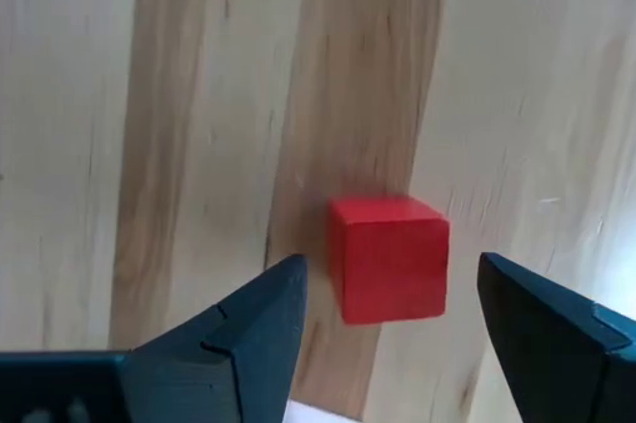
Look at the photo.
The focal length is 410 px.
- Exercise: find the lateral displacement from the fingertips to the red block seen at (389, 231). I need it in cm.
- Should be 0.3 centimeters left.
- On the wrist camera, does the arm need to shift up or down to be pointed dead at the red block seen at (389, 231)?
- Up in the wrist-cam view.
